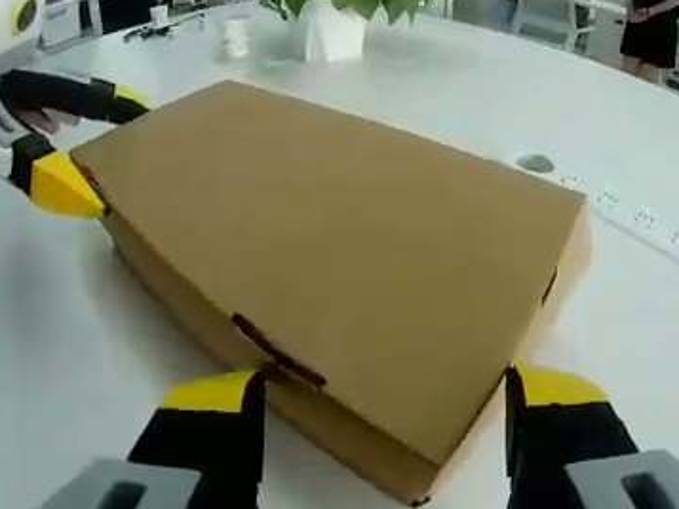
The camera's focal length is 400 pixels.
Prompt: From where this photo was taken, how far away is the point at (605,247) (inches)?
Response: 10.7 inches

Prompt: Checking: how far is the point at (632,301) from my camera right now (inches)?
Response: 9.0 inches

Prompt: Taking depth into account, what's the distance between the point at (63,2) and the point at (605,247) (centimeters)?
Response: 250.1 centimeters

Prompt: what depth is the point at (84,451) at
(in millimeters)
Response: 173 millimeters

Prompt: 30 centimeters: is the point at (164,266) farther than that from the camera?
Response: Nope

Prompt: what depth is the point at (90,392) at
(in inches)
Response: 8.0 inches

